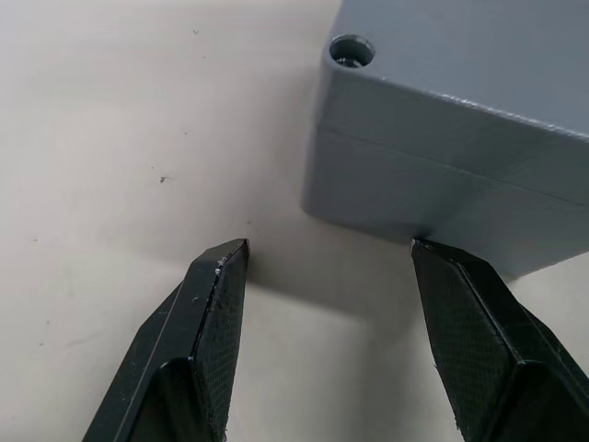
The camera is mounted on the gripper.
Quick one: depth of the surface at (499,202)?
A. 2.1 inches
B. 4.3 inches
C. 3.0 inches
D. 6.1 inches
C
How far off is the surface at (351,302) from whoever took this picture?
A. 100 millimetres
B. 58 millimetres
A
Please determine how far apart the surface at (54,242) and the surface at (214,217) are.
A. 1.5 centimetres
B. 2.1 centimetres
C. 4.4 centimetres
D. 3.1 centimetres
C
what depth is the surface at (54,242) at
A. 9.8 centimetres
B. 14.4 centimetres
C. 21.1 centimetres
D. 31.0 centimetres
A
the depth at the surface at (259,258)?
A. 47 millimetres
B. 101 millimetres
B
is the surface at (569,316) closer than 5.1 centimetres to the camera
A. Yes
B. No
B
